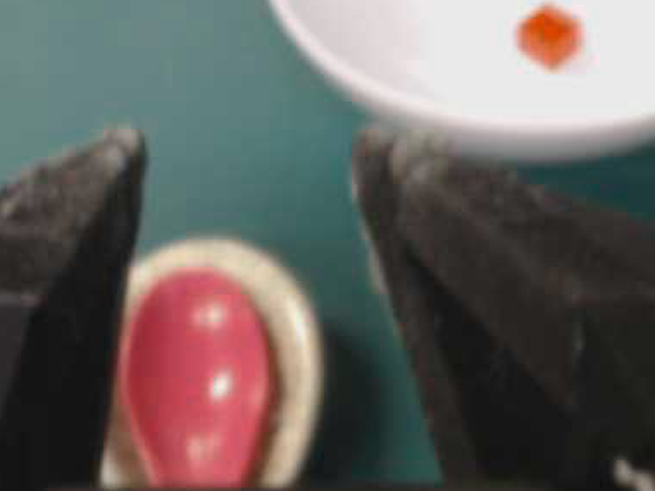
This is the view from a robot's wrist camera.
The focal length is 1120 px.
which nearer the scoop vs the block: The scoop
